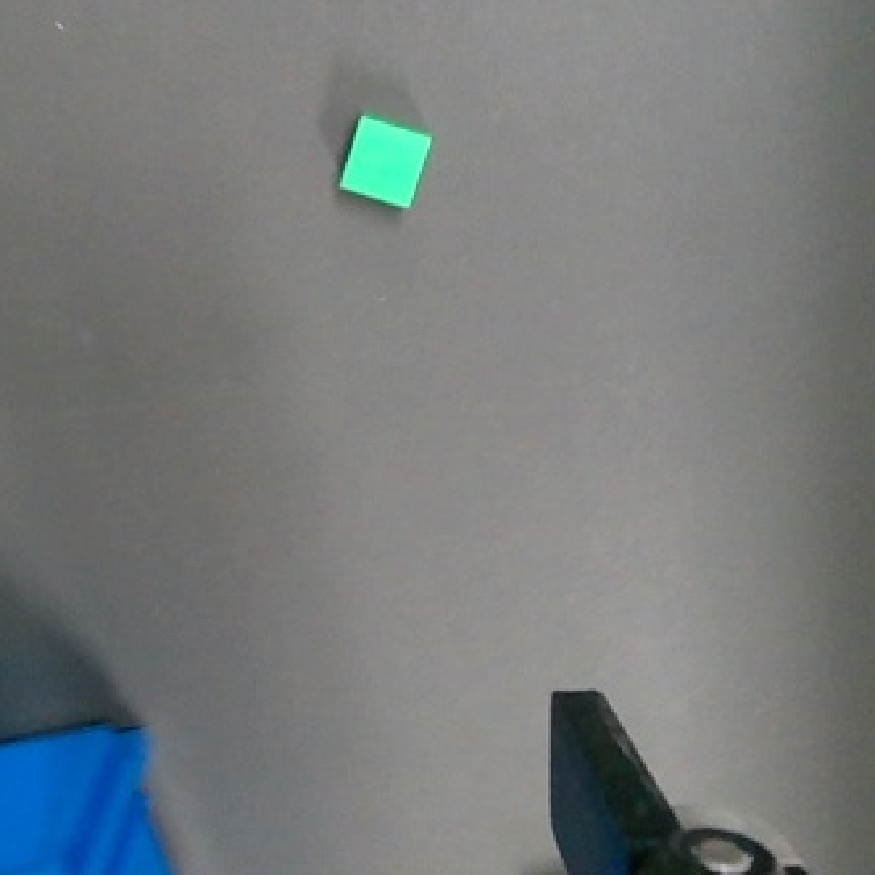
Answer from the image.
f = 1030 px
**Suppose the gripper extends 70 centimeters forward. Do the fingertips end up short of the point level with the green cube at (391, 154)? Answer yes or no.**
no

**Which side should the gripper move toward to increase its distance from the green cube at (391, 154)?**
left

